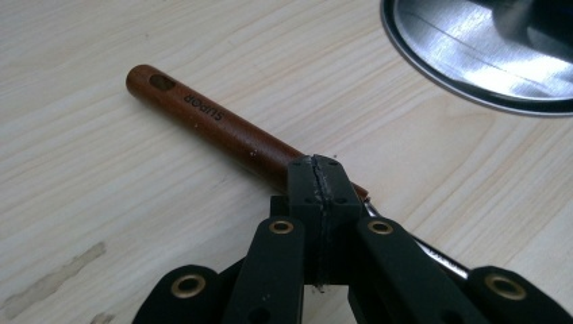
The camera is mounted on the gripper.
How much distance separates the camera from the handle seen at (204, 118)? Report lengths in metres.
0.131 m
I need to know which of the spot at pixel (111, 14) and the spot at pixel (470, 197) is farther from the camera.
the spot at pixel (111, 14)
Determine whether the spot at pixel (541, 251) is located at a distance greater than 0.2 m from the camera. (yes/no)
no
Camera-to-spot at pixel (550, 93) range? Report lengths in metres.
0.151 m
Estimate, in the real 3D scene, the distance from the spot at pixel (442, 53) to the spot at pixel (470, 197). Report lengths in metres.
0.085 m
